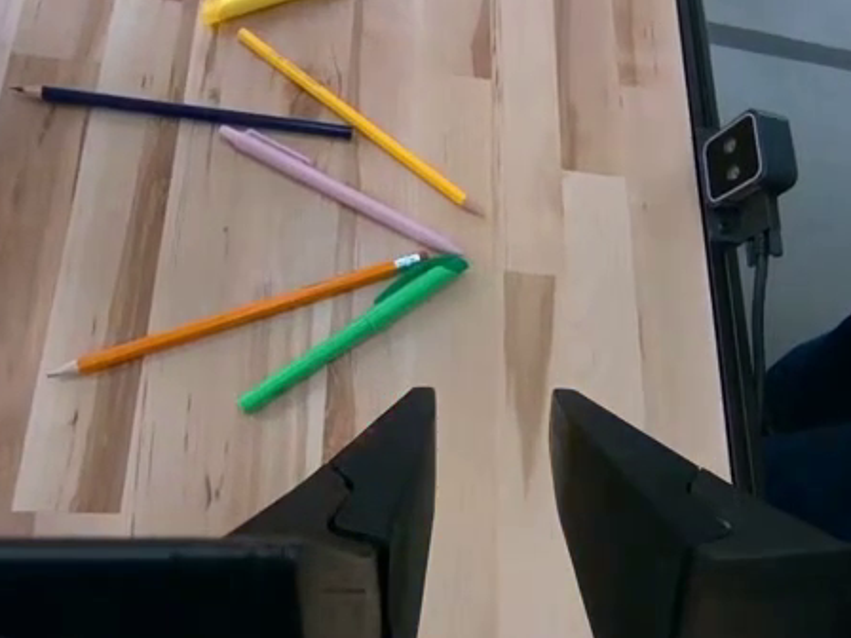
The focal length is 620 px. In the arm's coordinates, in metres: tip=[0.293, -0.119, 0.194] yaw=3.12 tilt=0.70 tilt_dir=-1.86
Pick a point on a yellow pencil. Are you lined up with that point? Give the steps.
Yellow pencil: pixel (249, 40)
Going straight down, the gripper lands at: (375, 481)
Offset right in the picture ≈ -0.083 m
Offset up in the picture ≈ 0.244 m
Picture right, in the arm's axes = (cos(yaw), sin(yaw)) = (cos(3.12), sin(3.12)) = (-1.000, 0.022)
Picture up, in the arm's axes = (-sin(yaw), cos(yaw)) = (-0.022, -1.000)
Move = offset right × picture right + offset up × picture up = -0.083 × (-1.000, 0.022) + 0.244 × (-0.022, -1.000) = (0.078, -0.246) m
Target = tip + move = (0.293, -0.119) + (0.078, -0.246) = (0.371, -0.365) m
Length of the move = √(0.078² + (-0.246)²) = 0.258 m
Lined up (within 0.02 m)? 0.258 ≥ 0.02, so no
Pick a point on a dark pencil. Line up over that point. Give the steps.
Dark pencil: pixel (56, 95)
Going straight down, the gripper lands at: (375, 481)
Offset right in the picture ≈ -0.176 m
Offset up in the picture ≈ 0.192 m
Picture right, in the arm's axes = (cos(yaw), sin(yaw)) = (cos(3.12), sin(3.12)) = (-1.000, 0.022)
Picture up, in the arm's axes = (-sin(yaw), cos(yaw)) = (-0.022, -1.000)
Move = offset right × picture right + offset up × picture up = -0.176 × (-1.000, 0.022) + 0.192 × (-0.022, -1.000) = (0.172, -0.196) m
Target = tip + move = (0.293, -0.119) + (0.172, -0.196) = (0.465, -0.315) m
Length of the move = √(0.172² + (-0.196)²) = 0.261 m
Lined up already (within 0.02 m)? 0.261 ≥ 0.02, so no
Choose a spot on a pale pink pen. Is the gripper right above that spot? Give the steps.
Pale pink pen: pixel (249, 143)
Going straight down, the gripper lands at: (375, 481)
Offset right in the picture ≈ -0.077 m
Offset up in the picture ≈ 0.177 m
Picture right, in the arm's axes = (cos(yaw), sin(yaw)) = (cos(3.12), sin(3.12)) = (-1.000, 0.022)
Picture up, in the arm's axes = (-sin(yaw), cos(yaw)) = (-0.022, -1.000)
Move = offset right × picture right + offset up × picture up = -0.077 × (-1.000, 0.022) + 0.177 × (-0.022, -1.000) = (0.073, -0.179) m
Target = tip + move = (0.293, -0.119) + (0.073, -0.179) = (0.366, -0.298) m
Length of the move = √(0.073² + (-0.179)²) = 0.193 m
Lined up (within 0.02 m)? 0.193 ≥ 0.02, so no
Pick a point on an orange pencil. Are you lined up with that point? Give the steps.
Orange pencil: pixel (107, 357)
Going straight down, the gripper lands at: (375, 481)
Offset right in the picture ≈ -0.131 m
Offset up in the picture ≈ 0.055 m
Picture right, in the arm's axes = (cos(yaw), sin(yaw)) = (cos(3.12), sin(3.12)) = (-1.000, 0.022)
Picture up, in the arm's axes = (-sin(yaw), cos(yaw)) = (-0.022, -1.000)
Move = offset right × picture right + offset up × picture up = -0.131 × (-1.000, 0.022) + 0.055 × (-0.022, -1.000) = (0.130, -0.058) m
Target = tip + move = (0.293, -0.119) + (0.130, -0.058) = (0.423, -0.177) m
Length of the move = √(0.130² + (-0.058)²) = 0.142 m
Lined up (within 0.02 m)? 0.142 ≥ 0.02, so no
